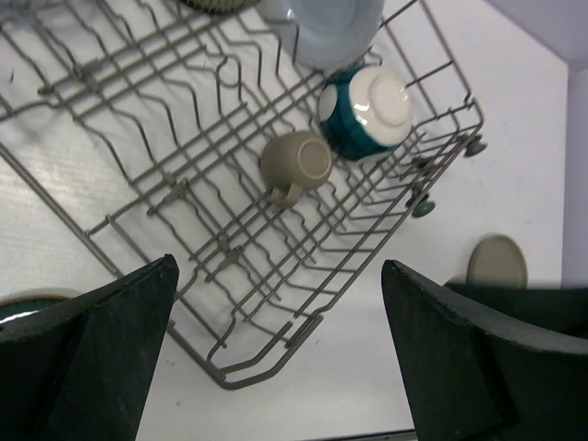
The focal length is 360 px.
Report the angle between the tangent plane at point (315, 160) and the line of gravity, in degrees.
88 degrees
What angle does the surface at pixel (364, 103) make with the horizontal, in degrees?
24 degrees
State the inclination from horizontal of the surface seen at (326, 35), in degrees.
71 degrees
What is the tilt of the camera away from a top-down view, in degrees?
29 degrees
